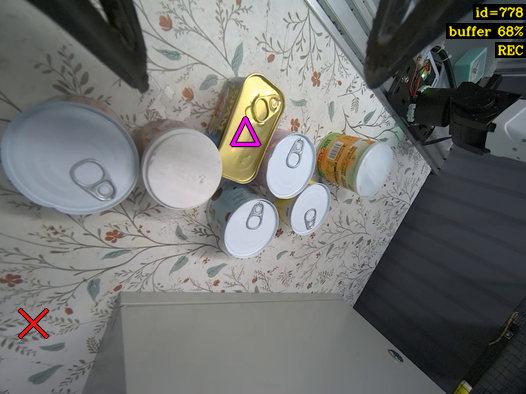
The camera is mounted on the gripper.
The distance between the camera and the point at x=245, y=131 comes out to 23 centimeters.
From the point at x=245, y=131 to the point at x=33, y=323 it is 30 centimeters.
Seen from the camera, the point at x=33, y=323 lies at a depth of 22 centimeters.
